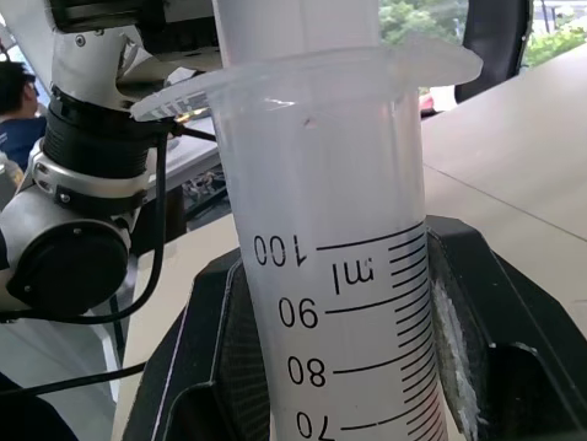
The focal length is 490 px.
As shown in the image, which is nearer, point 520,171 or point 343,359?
point 343,359

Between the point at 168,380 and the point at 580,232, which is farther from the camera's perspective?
the point at 580,232

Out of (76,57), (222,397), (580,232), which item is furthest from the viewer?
(580,232)

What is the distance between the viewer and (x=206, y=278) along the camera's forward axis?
0.257 feet

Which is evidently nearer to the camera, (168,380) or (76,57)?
(168,380)

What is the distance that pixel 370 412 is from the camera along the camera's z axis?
0.253 feet

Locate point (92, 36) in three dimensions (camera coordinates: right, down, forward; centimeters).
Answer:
(-9.6, -8.8, 23.2)

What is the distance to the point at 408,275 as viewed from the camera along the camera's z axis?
7.5 cm

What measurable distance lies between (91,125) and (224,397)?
23.2 cm

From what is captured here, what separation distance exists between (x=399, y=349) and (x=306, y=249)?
22 mm

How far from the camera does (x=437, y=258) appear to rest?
0.076 m

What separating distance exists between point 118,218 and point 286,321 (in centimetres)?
24.4

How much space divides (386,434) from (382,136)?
0.156ft

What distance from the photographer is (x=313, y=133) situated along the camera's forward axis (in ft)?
0.231

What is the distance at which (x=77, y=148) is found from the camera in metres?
0.262

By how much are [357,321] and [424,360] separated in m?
0.015

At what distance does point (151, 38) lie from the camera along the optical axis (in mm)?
174

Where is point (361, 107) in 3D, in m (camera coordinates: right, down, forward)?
(0.010, -0.016, 0.071)

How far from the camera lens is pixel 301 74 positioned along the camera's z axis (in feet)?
0.227

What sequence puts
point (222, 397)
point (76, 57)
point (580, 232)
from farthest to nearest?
point (580, 232) → point (76, 57) → point (222, 397)

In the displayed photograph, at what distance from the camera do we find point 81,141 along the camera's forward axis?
0.260 m

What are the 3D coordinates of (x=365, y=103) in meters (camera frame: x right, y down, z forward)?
(0.010, -0.017, 0.071)
